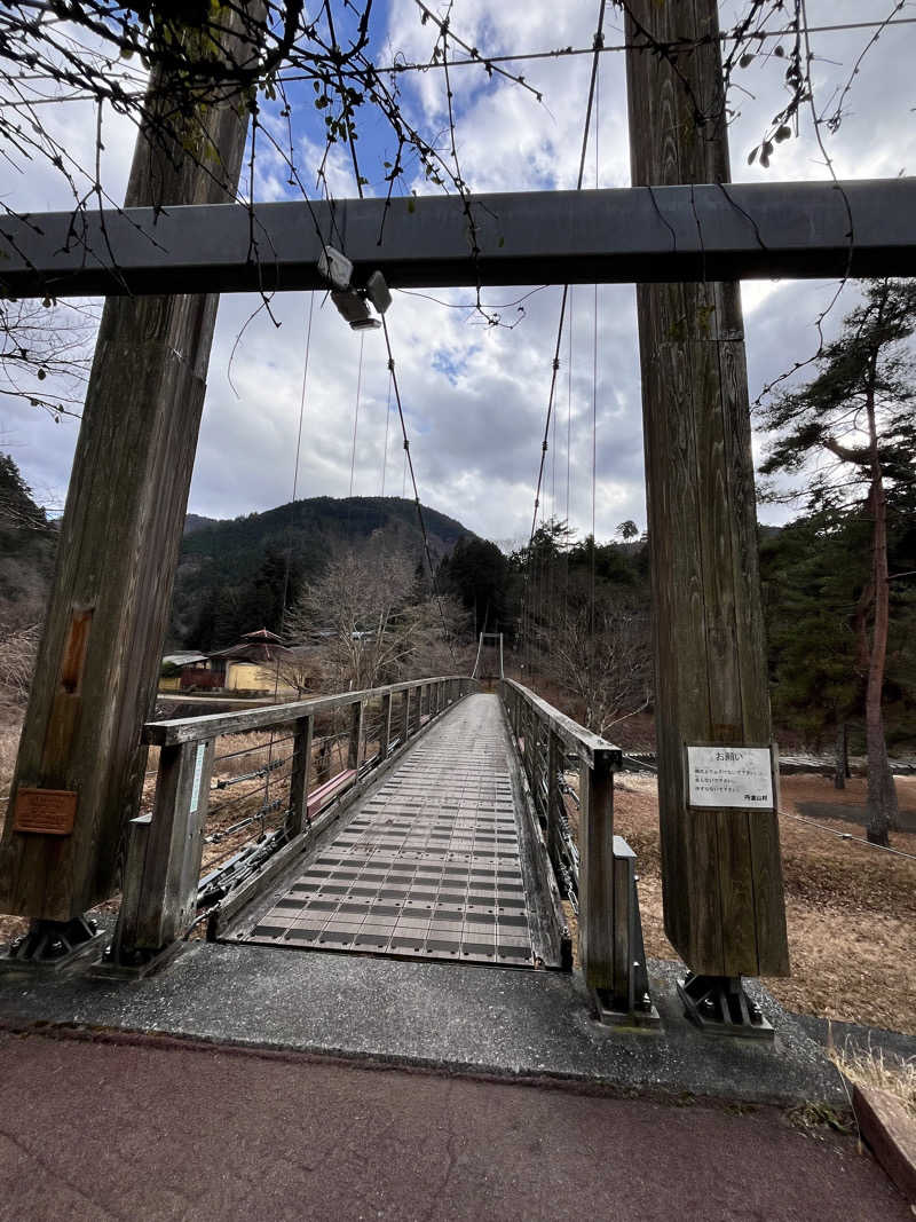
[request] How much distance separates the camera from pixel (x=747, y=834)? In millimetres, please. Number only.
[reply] 2452
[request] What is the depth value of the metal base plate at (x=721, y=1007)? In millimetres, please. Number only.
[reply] 2337
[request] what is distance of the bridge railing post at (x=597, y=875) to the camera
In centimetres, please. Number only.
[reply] 244.8
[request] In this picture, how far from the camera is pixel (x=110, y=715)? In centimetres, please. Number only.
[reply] 266.6
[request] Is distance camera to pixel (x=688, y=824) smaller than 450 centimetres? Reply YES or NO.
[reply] YES
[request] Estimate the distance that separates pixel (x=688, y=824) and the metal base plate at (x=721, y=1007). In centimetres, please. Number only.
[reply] 66.8
